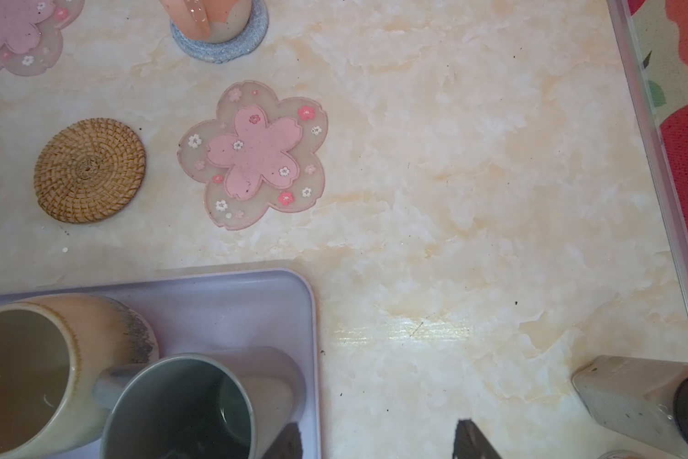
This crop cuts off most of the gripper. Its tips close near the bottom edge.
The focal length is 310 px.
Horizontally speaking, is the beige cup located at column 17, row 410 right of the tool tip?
Nope.
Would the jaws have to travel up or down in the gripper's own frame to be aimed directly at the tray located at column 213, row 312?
Down.
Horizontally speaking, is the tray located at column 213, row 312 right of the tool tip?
Nope.
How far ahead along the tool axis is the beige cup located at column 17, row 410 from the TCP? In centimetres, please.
About 8.9 centimetres.
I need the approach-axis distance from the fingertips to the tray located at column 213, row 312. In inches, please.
About 6.8 inches.
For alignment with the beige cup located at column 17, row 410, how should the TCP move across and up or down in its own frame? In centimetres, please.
Left 24.9 centimetres and down 9.4 centimetres.
